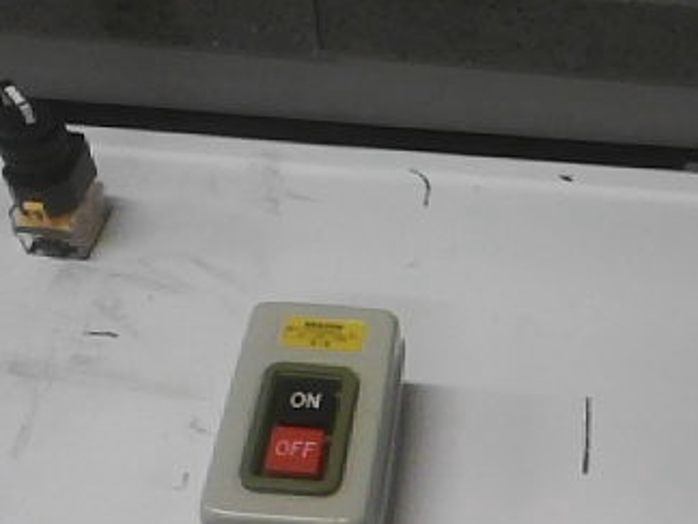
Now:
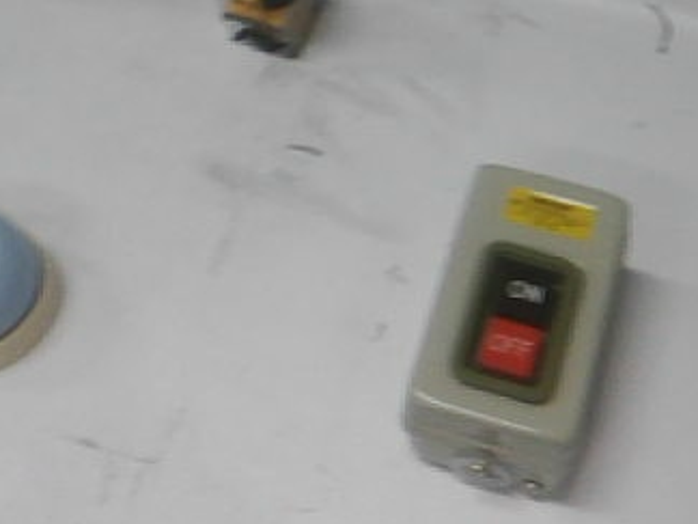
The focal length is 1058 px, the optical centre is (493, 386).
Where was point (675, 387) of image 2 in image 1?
[474, 479]
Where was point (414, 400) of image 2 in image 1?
[208, 516]
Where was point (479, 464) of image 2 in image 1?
out of view
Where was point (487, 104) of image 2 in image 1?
[272, 269]
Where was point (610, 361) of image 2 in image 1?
[411, 466]
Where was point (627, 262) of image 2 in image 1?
[408, 375]
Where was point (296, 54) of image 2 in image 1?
[88, 255]
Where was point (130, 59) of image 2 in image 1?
out of view
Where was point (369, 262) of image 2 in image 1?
[171, 418]
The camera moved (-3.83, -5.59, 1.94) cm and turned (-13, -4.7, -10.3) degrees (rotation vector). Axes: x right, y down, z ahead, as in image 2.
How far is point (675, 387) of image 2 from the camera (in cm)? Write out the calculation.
Match in image 1: (474, 479)
Lens distortion: small
With the camera's turn undone = (474, 479) rotated by (13, 4.7, 10.3) degrees = (566, 242)
Shift in y = 242 − 387 = -145 px
Pixels from centre = 242 − 386 = -144 px
Depth = (focal length × move down − pixels from centre × move ahead) / shift = (1058 × (-5.59) − (-144) × 1.94) / (-145) = (-5914.22 − (-279.36)) / (-145) = -5634.86 / (-145) = 38.9 cm
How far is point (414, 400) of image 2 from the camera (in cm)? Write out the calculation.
Match in image 1: (208, 516)
Lens distortion: small
With the camera's turn undone = (208, 516) rotated by (13, 4.7, 10.3) degrees = (302, 231)
Shift in y = 231 − 400 = -169 px
Pixels from centre = 231 − 386 = -155 px
Depth = (focal length × move down − pixels from centre × move ahead) / shift = (1058 × (-5.59) − (-155) × 1.94) / (-169) = (-5914.22 − (-300.7)) / (-169) = -5613.52 / (-169) = 33.2 cm
